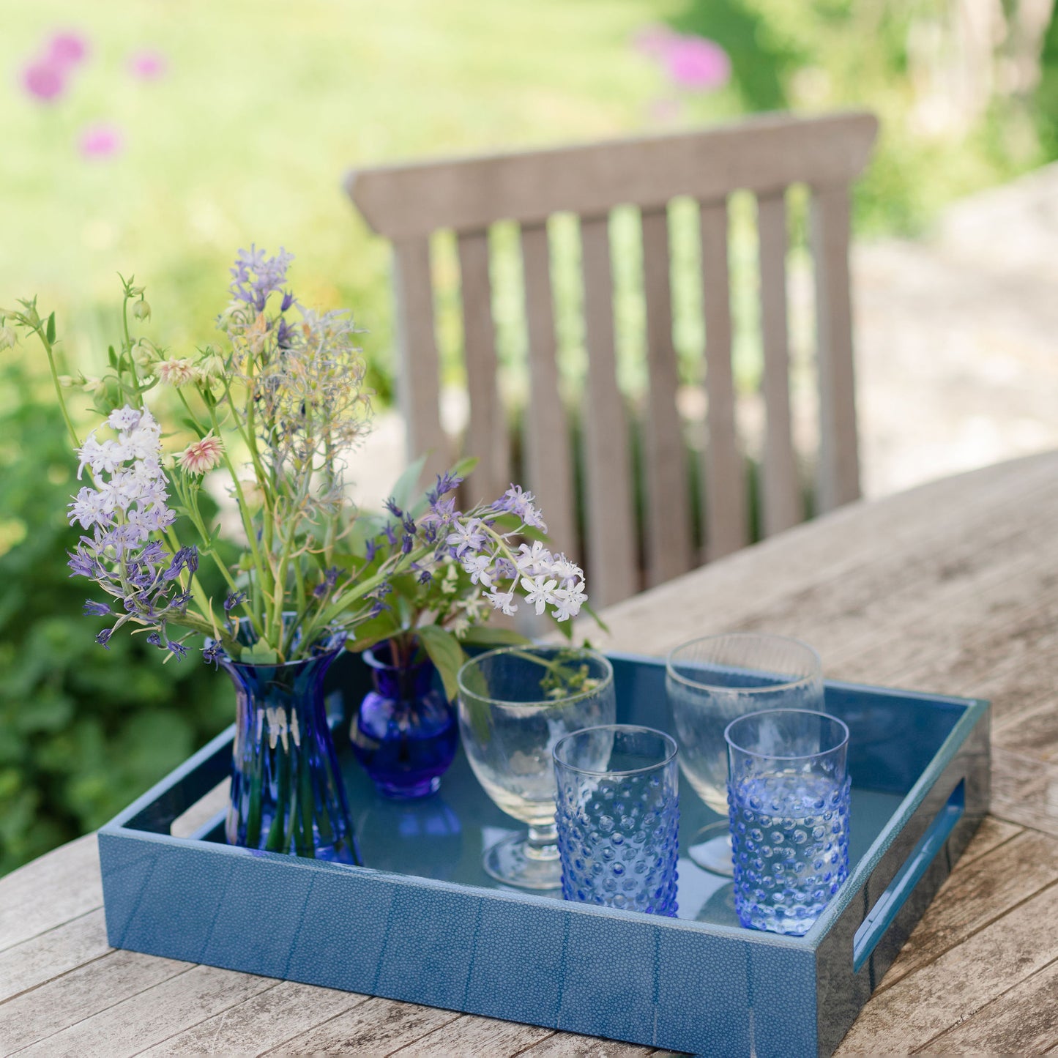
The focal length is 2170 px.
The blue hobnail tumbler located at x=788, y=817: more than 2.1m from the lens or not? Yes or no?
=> No
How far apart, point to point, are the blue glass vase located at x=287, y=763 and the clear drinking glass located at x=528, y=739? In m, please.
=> 0.15m
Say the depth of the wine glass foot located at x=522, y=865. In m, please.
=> 1.38m
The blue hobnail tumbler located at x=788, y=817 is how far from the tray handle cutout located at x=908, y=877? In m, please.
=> 0.12m
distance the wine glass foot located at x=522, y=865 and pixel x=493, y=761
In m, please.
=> 0.08m
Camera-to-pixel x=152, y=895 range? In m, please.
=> 1.31m
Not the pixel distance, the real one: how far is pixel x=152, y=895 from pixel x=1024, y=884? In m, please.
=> 0.54m
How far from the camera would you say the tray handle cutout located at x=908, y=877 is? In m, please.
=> 1.32m
